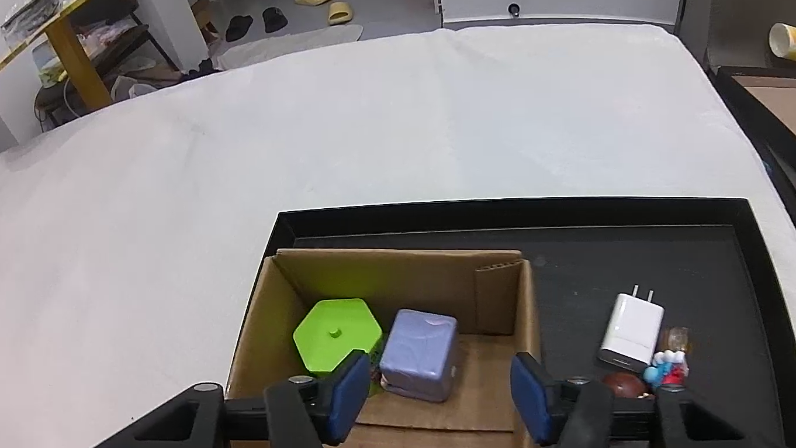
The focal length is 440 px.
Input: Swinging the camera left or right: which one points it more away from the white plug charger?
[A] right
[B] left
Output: [B]
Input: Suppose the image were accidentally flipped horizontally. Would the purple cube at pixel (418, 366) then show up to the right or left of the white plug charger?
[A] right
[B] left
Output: [A]
